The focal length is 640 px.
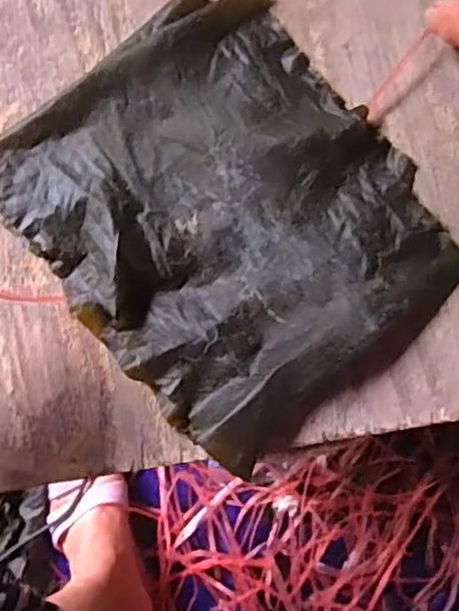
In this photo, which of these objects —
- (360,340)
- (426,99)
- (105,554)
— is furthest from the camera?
(105,554)

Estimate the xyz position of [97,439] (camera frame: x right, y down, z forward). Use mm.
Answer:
(-69, 70, 345)

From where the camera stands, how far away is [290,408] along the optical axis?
0.334 m

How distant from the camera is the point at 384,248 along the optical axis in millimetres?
344

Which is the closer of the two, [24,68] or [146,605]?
[24,68]

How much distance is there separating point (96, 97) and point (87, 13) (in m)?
0.067

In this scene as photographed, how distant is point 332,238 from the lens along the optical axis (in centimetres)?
34.3

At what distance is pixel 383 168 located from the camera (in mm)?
357

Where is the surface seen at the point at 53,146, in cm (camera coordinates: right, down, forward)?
(-9.7, -8.8, 35.0)

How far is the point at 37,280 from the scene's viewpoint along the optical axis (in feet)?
1.169

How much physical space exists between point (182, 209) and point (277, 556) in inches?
18.96

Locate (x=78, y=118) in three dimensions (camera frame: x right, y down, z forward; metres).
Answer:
(-0.083, -0.104, 0.349)

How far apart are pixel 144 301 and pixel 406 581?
0.532 m

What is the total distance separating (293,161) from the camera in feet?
1.133

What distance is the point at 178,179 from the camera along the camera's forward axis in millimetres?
349

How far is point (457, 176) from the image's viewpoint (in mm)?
358

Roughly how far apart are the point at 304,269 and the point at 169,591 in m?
0.499

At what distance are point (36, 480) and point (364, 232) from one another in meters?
0.218

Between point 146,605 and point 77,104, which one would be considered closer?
point 77,104

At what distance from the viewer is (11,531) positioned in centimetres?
69.6

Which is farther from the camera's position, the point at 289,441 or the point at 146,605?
the point at 146,605

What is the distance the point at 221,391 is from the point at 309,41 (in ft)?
0.697

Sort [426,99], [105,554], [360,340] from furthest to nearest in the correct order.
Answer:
[105,554] → [426,99] → [360,340]
